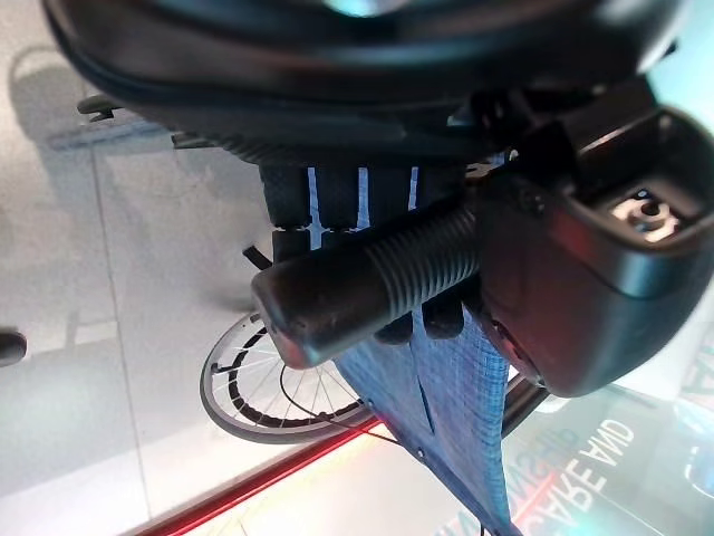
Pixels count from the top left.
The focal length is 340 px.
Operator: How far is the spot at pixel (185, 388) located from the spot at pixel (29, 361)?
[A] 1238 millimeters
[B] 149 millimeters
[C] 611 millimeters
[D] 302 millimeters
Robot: D
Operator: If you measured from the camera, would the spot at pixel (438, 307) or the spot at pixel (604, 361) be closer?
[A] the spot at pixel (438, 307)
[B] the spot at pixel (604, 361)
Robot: B
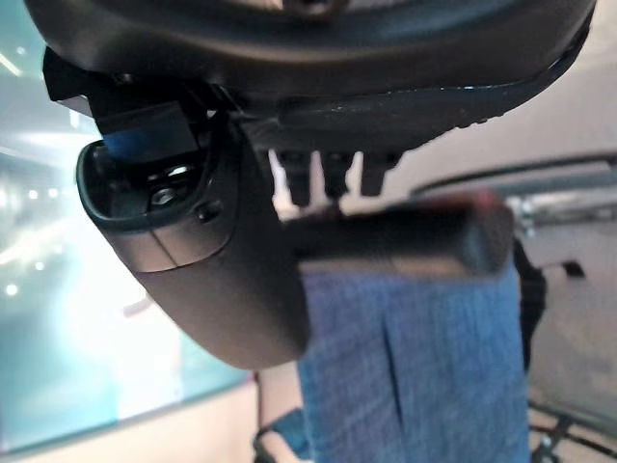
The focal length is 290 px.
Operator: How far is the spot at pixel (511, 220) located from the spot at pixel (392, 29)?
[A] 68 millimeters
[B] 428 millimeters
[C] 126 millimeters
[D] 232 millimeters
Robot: A
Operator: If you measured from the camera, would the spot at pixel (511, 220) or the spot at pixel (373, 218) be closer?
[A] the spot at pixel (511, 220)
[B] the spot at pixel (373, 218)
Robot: A
